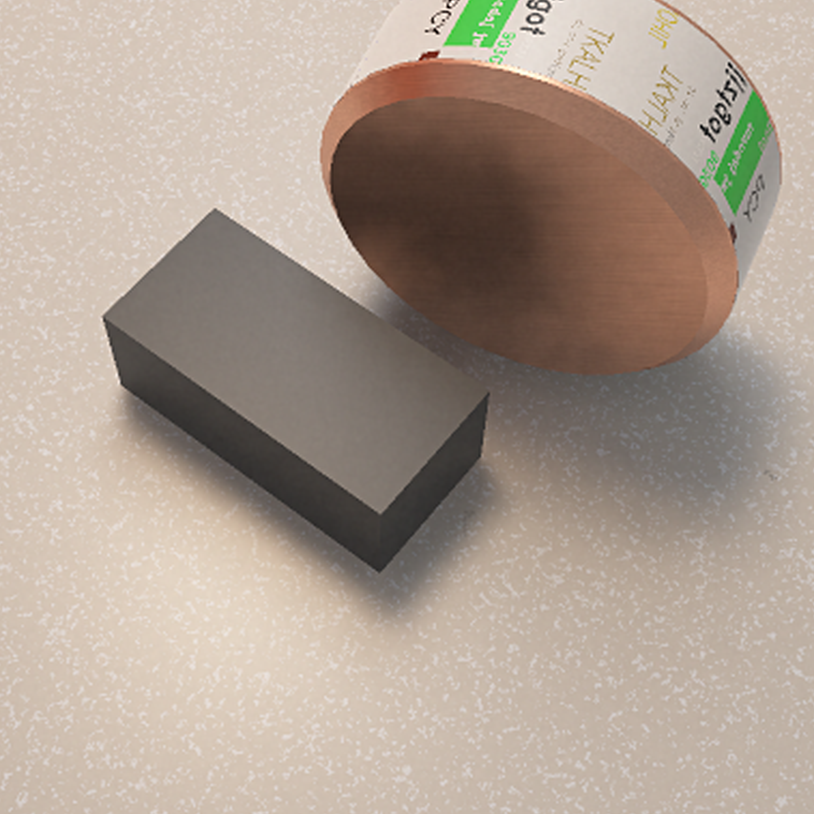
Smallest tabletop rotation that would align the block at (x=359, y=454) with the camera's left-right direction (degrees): 38 deg
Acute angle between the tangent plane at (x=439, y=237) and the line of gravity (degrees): 0 deg
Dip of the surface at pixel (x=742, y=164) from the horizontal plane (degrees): 56 deg
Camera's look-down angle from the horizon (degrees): 60 deg
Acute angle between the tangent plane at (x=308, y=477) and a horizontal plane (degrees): 89 deg
